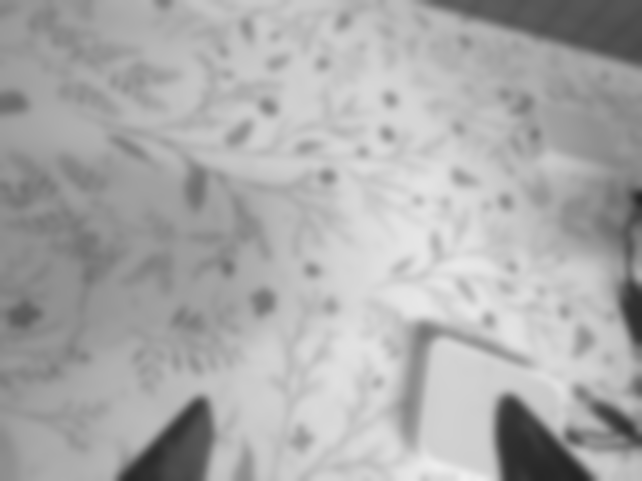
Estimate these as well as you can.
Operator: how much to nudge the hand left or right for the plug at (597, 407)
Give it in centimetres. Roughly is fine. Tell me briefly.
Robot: 19 cm right, more or less.
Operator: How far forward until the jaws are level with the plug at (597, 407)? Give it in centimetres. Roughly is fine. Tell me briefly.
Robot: Something like 13 cm.
